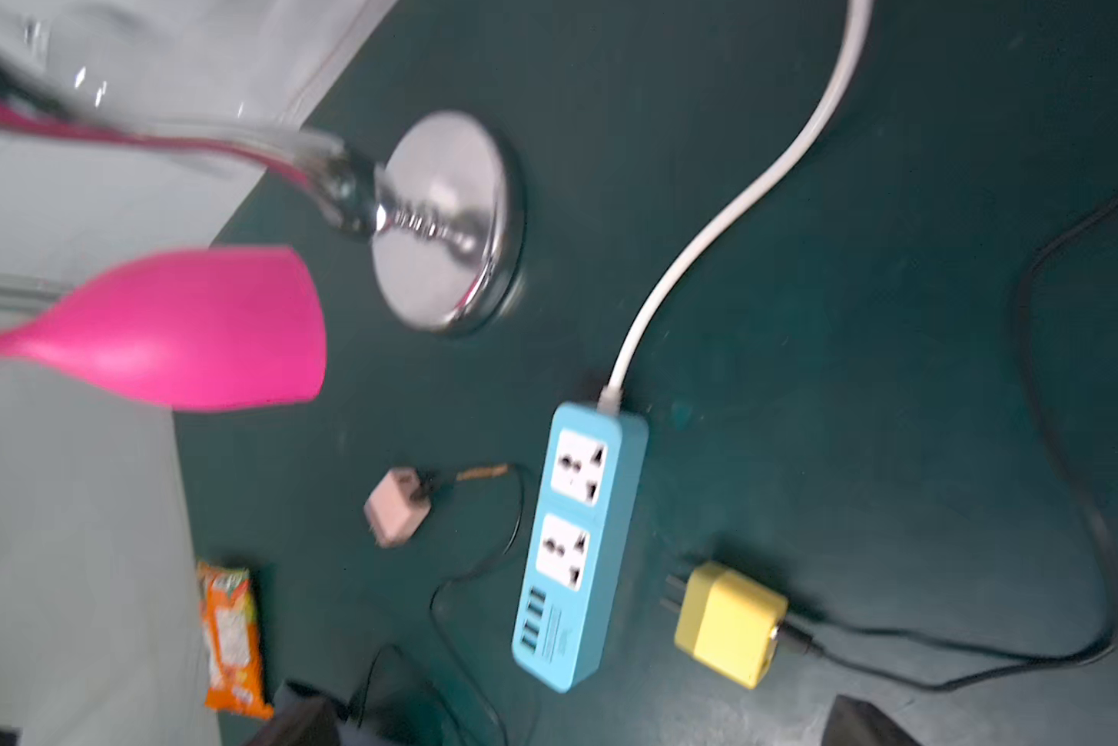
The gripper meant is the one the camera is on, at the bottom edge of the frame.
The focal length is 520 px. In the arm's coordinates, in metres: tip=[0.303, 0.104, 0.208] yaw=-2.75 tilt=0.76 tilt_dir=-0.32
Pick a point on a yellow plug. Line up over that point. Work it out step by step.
Yellow plug: pixel (734, 614)
Where the gripper would land: (805, 553)
Offset right in the image ≈ -0.028 m
Offset up in the image ≈ -0.028 m
Image right, in the arm's axes = (cos(yaw), sin(yaw)) = (cos(-2.75), sin(-2.75)) = (-0.924, -0.382)
Image up, in the arm's axes = (-sin(yaw), cos(yaw)) = (0.382, -0.924)
Move = offset right × image right + offset up × image up = -0.028 × (-0.924, -0.382) + (-0.028) × (0.382, -0.924) = (0.015, 0.037) m
Target = tip + move = (0.303, 0.104) + (0.015, 0.037) = (0.318, 0.141) m
Distance to move = √(0.015² + 0.037²) = 0.040 m
Lined up before the move (within 0.02 m)? 0.040 ≥ 0.02, so no
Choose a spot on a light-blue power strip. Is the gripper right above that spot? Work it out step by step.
Light-blue power strip: pixel (595, 444)
Where the gripper would land: (805, 553)
Offset right in the image ≈ -0.104 m
Offset up in the image ≈ 0.049 m
Image right, in the arm's axes = (cos(yaw), sin(yaw)) = (cos(-2.75), sin(-2.75)) = (-0.924, -0.382)
Image up, in the arm's axes = (-sin(yaw), cos(yaw)) = (0.382, -0.924)
Move = offset right × image right + offset up × image up = -0.104 × (-0.924, -0.382) + 0.049 × (0.382, -0.924) = (0.115, -0.006) m
Target = tip + move = (0.303, 0.104) + (0.115, -0.006) = (0.418, 0.098) m
Distance to move = √(0.115² + (-0.006)²) = 0.115 m
Lined up (within 0.02 m)? 0.115 ≥ 0.02, so no
